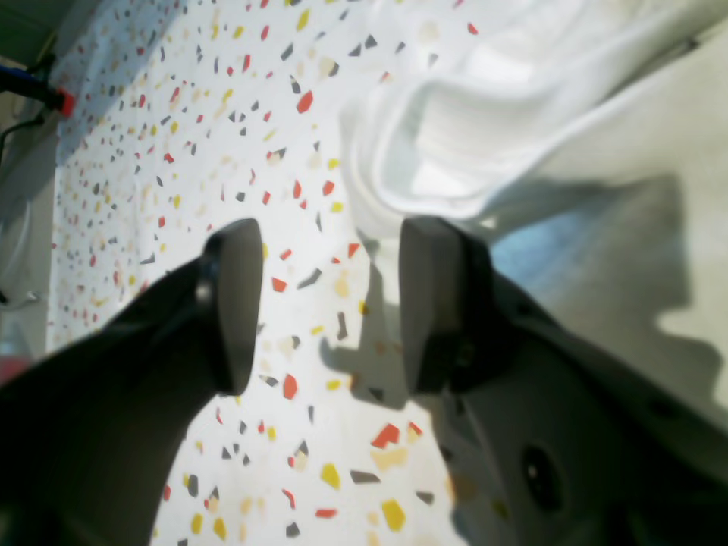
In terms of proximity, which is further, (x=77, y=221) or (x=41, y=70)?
(x=41, y=70)

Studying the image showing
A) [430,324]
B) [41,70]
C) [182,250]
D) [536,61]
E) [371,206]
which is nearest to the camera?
[430,324]

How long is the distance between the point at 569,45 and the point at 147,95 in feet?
1.238

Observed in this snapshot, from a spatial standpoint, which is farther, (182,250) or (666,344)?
(182,250)

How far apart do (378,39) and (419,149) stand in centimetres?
7.5

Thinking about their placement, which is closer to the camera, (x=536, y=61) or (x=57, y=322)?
(x=536, y=61)

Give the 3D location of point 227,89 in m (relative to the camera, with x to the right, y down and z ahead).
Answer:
(-0.103, -0.138, 0.306)

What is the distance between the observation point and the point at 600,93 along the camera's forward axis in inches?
6.14

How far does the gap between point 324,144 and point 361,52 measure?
0.053 metres

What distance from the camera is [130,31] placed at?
1.429 ft

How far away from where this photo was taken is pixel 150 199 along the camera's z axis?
35.6 cm

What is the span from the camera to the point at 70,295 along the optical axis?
43.9 centimetres

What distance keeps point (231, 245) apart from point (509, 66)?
0.149 metres

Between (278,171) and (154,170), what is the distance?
0.556 ft

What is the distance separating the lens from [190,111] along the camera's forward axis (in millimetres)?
337

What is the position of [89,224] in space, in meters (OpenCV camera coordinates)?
(-0.300, -0.054, 0.434)

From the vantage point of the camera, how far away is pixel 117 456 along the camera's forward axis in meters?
0.062

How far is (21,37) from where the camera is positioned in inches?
22.15

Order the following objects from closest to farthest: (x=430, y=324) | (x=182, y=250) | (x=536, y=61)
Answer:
(x=430, y=324) → (x=536, y=61) → (x=182, y=250)

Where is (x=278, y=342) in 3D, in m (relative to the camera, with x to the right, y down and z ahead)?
(-0.051, 0.041, 0.241)

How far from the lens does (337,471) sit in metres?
0.205

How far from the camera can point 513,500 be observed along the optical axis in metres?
0.080

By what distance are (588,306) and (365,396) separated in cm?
10.7
